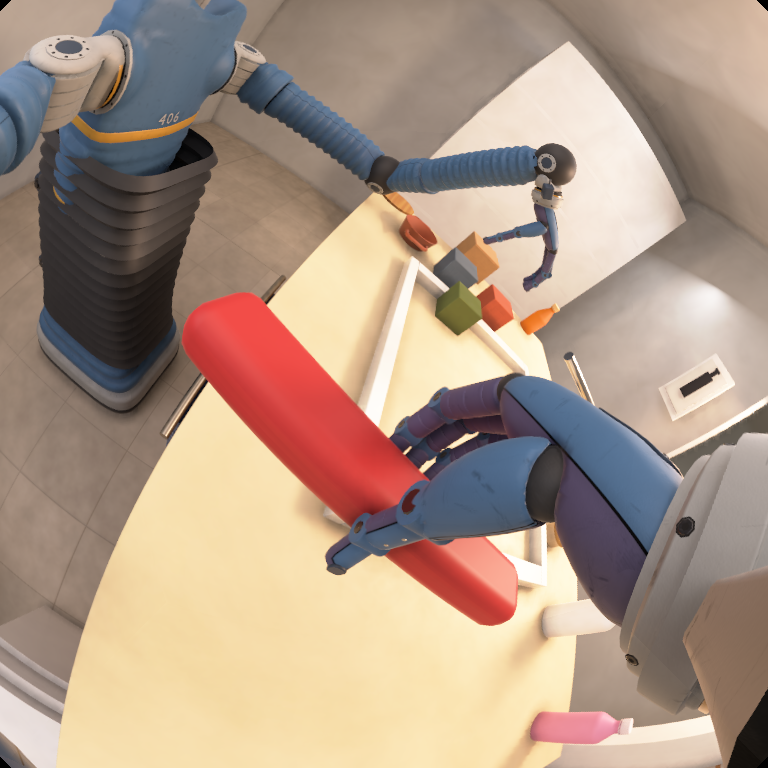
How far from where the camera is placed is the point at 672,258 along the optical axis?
1.698 meters

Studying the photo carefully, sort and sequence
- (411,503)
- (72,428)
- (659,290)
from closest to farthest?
(411,503) → (72,428) → (659,290)

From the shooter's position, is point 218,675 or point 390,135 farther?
point 390,135

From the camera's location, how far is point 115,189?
0.353 m

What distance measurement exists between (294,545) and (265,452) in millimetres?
106

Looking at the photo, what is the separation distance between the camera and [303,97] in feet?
1.789

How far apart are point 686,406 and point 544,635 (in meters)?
1.519

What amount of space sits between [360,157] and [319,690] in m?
1.005

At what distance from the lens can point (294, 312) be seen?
1.502 ft

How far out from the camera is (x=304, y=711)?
7.86 inches

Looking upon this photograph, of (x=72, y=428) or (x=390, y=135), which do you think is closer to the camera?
(x=72, y=428)

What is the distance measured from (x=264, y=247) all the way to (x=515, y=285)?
1.784 m

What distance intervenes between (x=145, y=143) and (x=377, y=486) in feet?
2.368

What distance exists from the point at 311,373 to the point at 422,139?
109.78 inches

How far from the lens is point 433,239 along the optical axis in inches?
34.91

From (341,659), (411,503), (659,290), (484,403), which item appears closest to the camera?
(411,503)

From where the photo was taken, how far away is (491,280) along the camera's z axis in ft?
7.314

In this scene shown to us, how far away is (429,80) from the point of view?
5.569 ft

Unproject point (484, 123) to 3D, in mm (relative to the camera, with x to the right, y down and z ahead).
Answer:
(609, -1577, 1439)

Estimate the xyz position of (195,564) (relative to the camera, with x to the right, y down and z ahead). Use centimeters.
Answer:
(-17.3, 16.6, 22.9)

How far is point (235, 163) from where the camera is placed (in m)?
2.001

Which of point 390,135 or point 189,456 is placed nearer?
point 189,456

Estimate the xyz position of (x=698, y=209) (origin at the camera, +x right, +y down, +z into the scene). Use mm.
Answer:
(2745, -1523, 1538)
